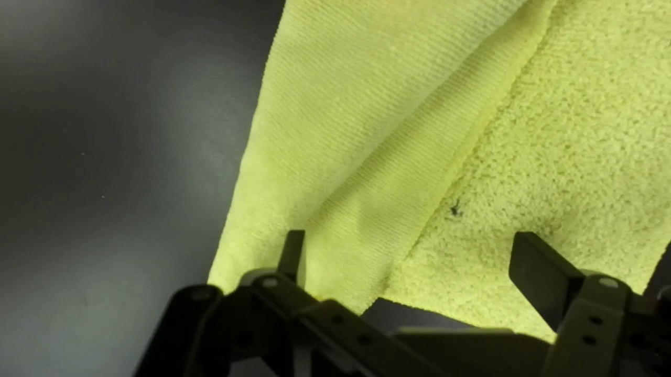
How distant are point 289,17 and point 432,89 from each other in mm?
64

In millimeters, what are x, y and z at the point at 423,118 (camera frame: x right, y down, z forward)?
(33, -28, 149)

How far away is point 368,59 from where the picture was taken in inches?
5.31

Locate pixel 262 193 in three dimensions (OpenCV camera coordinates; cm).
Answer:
(-3.1, 0.1, 16.3)

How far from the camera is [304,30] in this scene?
0.147m

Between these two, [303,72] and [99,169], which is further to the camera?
[99,169]

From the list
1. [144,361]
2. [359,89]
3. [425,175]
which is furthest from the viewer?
[425,175]

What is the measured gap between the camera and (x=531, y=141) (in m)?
0.150

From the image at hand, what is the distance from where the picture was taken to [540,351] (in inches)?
3.51

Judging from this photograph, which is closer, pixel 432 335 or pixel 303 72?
pixel 432 335

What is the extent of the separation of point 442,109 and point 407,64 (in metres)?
0.027

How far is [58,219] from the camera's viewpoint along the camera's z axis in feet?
0.854

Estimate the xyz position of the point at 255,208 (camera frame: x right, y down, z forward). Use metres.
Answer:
(-0.035, 0.008, 0.167)

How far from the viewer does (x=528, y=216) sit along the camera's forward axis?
0.159m

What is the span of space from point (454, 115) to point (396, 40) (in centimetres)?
3.7

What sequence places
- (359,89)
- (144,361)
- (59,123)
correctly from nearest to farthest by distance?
(144,361), (359,89), (59,123)

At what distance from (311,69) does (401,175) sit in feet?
0.181

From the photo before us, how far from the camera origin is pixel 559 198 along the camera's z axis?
0.153 m

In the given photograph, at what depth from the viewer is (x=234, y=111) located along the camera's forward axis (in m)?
0.188

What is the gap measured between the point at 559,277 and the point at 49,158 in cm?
28.6

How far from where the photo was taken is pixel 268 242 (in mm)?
169

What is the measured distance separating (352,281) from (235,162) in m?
0.084

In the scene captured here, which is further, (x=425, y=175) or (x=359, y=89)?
(x=425, y=175)
